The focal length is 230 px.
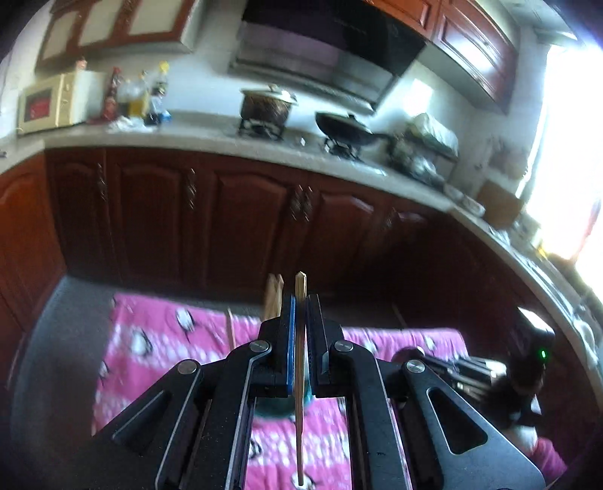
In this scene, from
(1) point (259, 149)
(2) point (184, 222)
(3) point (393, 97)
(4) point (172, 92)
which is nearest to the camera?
(1) point (259, 149)

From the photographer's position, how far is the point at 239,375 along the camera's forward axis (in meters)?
0.064

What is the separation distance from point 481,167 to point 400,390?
192.6 cm

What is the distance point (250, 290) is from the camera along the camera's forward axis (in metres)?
1.122

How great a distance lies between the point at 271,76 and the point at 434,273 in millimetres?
1384

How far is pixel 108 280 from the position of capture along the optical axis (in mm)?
904

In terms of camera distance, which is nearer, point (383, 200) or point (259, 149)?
point (259, 149)

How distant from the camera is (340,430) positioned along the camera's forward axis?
1.062ft

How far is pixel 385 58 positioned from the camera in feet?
2.789

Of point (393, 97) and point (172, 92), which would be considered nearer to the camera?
point (172, 92)

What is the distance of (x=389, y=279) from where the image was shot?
127.4 cm

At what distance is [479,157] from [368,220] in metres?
1.251

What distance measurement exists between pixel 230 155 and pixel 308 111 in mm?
702

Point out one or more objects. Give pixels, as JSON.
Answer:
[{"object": "single chopstick", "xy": [300, 339]}]

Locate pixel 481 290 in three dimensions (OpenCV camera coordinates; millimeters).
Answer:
(840, 203, 809)

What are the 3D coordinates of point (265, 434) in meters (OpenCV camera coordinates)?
(-0.055, 0.314, 0.291)

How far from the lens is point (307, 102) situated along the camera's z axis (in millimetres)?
1139

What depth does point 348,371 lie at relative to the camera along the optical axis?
0.070 metres
